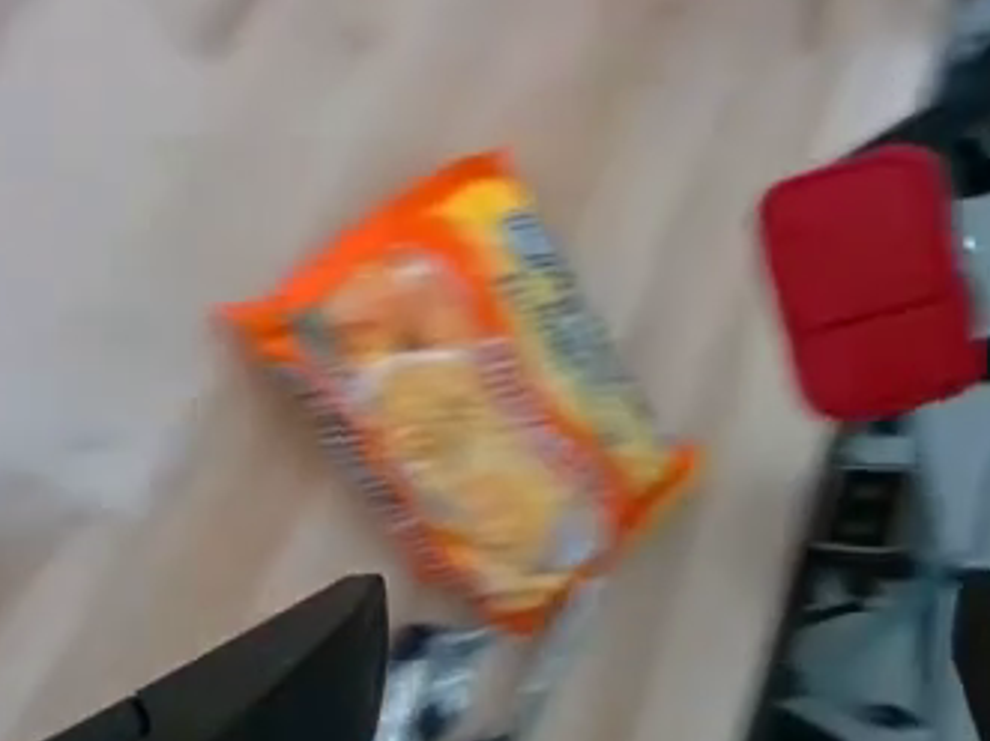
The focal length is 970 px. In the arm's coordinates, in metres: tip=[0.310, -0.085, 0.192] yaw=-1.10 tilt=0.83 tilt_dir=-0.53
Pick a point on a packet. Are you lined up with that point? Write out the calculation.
Packet: pixel (438, 345)
Spot straight below the gripper: (119, 548)
Gap right in the picture ≈ 0.081 m
Gap up in the picture ≈ 0.060 m
Picture right, in the arm's axes = (cos(yaw), sin(yaw)) = (cos(-1.10), sin(-1.10)) = (0.454, -0.891)
Picture up, in the arm's axes = (-sin(yaw), cos(yaw)) = (0.891, 0.454)
Move = gap right × picture right + gap up × picture up = 0.081 × (0.454, -0.891) + 0.060 × (0.891, 0.454) = (0.090, -0.045) m
Goal = tip + move = (0.310, -0.085) + (0.090, -0.045) = (0.400, -0.130) m
Length of the move = √(0.090² + (-0.045)²) = 0.101 m
Lined up (within 0.02 m)? 0.101 ≥ 0.02, so no
